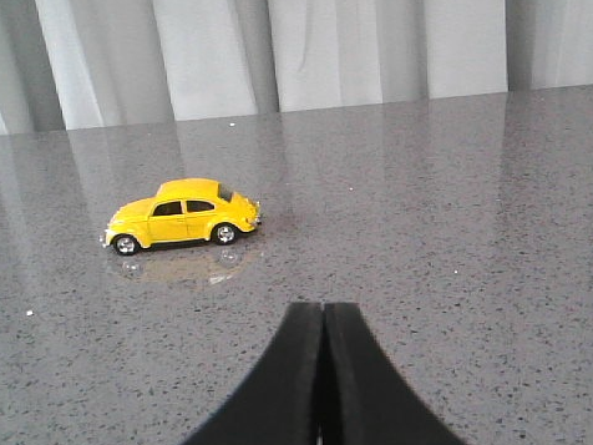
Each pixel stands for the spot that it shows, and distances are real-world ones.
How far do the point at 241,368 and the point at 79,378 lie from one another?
0.081 m

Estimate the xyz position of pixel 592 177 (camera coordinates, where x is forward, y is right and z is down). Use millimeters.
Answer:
(475, 232, -35)

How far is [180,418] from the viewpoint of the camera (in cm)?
28.0

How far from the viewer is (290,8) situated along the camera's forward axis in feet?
2.284

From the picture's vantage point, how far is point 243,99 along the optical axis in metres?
0.753

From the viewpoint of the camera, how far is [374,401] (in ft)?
0.262

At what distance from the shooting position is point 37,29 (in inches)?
29.39

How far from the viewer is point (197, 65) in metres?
0.743

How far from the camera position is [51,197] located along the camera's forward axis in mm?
552

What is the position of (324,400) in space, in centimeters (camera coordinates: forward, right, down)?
(10.1, 0.5, 2.9)

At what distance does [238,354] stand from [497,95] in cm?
53.0

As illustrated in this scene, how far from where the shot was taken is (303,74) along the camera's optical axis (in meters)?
0.730

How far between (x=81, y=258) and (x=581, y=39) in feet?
1.932

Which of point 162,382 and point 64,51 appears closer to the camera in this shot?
point 162,382

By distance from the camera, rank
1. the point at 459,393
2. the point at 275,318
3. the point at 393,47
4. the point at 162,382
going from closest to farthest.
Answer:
the point at 459,393
the point at 162,382
the point at 275,318
the point at 393,47

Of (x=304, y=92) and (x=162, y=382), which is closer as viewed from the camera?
(x=162, y=382)

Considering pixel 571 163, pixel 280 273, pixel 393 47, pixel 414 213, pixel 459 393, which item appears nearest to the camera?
pixel 459 393

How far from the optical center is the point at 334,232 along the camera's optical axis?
1.427 feet

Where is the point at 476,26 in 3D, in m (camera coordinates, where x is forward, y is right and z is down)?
(0.689, 0.206, -0.224)

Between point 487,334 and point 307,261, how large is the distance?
132mm

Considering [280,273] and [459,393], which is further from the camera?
[280,273]

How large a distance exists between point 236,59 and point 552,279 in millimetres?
497

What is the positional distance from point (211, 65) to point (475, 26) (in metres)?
0.314
